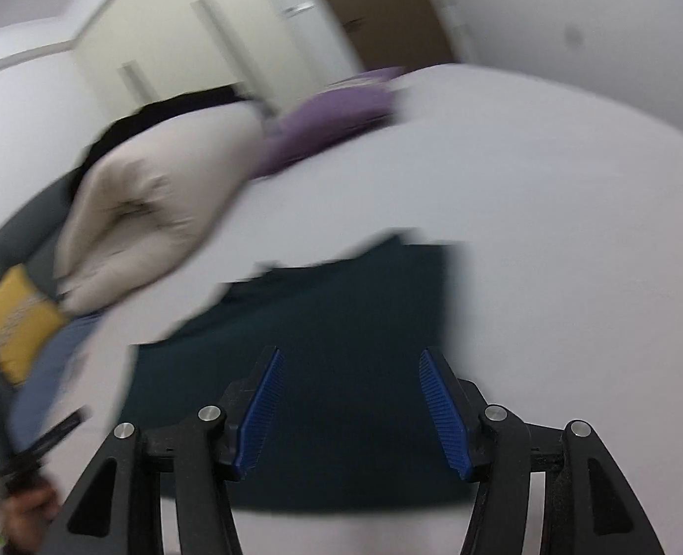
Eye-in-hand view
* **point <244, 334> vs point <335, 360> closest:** Point <335, 360>
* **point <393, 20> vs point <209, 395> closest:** Point <209, 395>
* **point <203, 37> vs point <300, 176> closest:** Point <300, 176>
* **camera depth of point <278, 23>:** 1586 mm
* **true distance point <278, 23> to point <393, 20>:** 835 mm
